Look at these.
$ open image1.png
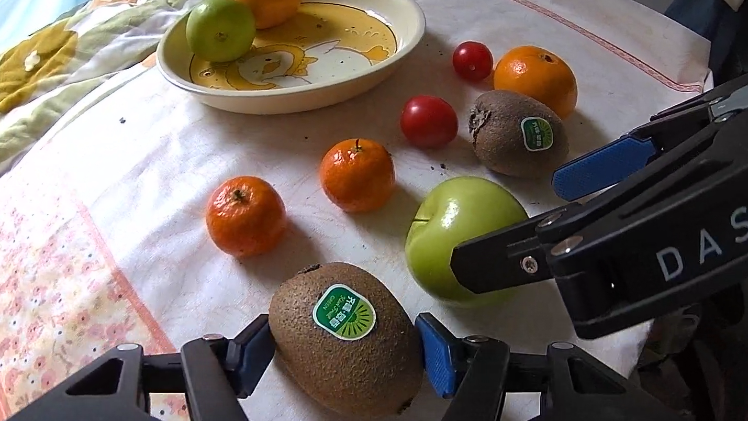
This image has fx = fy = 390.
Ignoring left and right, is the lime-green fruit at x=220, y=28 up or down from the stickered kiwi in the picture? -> up
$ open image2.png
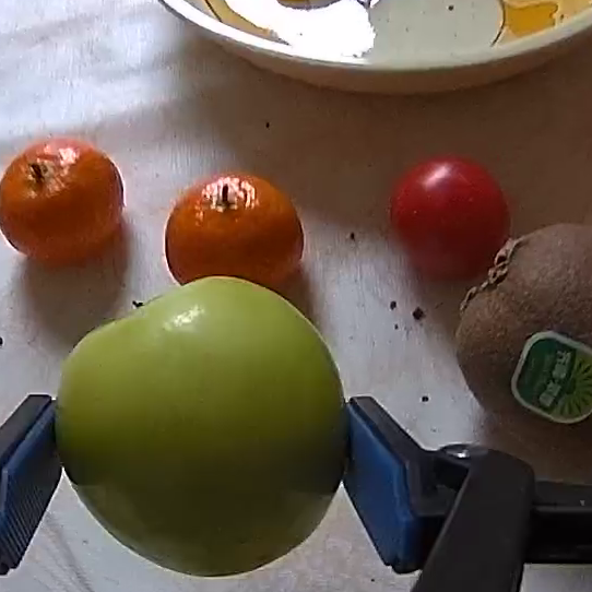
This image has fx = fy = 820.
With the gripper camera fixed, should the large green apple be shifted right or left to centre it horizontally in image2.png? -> right
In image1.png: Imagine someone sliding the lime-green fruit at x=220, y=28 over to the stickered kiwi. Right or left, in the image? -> right
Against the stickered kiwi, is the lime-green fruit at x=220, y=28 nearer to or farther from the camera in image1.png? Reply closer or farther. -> farther
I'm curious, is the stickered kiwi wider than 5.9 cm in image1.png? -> No.
